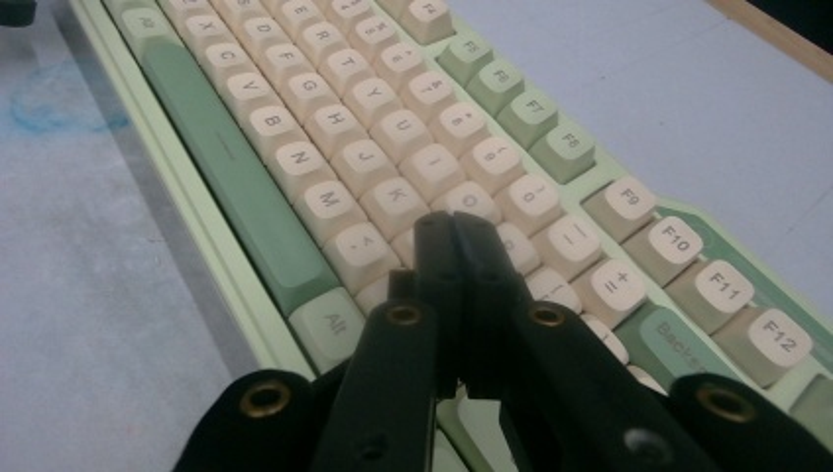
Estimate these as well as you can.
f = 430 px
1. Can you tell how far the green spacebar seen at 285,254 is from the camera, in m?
About 0.122 m from the camera.
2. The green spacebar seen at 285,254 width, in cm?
Maybe 1.6 cm.
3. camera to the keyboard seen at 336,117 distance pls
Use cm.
Looks like 15.0 cm.
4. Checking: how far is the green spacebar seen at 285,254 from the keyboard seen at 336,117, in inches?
Around 2.2 in, point to point.
